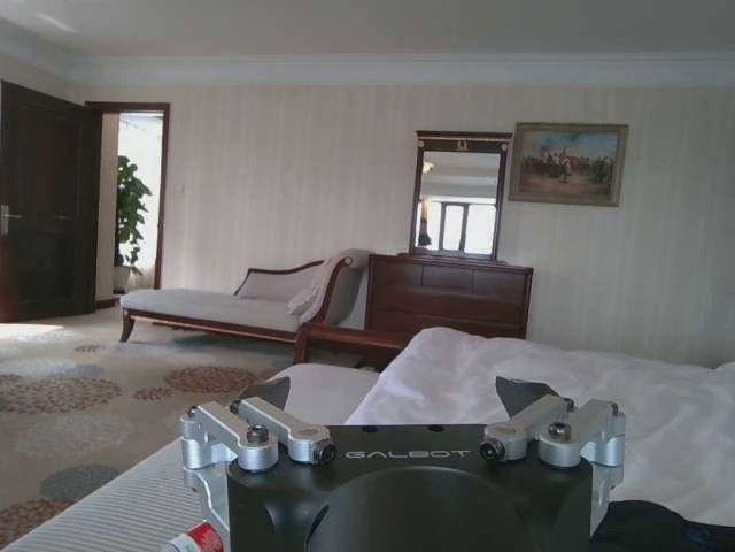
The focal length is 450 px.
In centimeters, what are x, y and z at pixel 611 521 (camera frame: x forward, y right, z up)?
(48.9, 26.4, -26.0)

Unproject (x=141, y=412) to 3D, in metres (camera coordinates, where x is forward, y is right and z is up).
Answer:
(2.222, -1.117, -0.641)

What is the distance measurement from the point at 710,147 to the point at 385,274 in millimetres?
2461

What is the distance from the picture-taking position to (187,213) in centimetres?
404.8

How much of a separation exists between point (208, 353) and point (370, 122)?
2210 millimetres

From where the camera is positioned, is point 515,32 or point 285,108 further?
point 285,108

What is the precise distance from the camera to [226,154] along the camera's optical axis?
12.936 ft

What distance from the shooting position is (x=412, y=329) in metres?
3.241

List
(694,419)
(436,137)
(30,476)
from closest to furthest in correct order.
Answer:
(694,419) → (30,476) → (436,137)

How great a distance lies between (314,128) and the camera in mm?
3774

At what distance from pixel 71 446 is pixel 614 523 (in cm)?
203.9

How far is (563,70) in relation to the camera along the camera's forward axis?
3.334 metres

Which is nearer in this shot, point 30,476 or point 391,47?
point 30,476

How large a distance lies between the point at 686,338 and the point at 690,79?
1.836 metres

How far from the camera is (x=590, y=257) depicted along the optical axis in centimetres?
338.0

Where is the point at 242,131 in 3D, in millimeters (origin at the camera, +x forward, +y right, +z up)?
(3901, -1085, 1299)

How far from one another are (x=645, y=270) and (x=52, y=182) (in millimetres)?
4854

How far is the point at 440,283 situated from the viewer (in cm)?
318.7

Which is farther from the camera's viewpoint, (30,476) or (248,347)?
(248,347)

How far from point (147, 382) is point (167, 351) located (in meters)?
0.681

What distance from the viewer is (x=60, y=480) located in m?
1.599

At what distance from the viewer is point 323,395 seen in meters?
1.435

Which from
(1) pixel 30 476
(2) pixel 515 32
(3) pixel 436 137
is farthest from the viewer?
(3) pixel 436 137
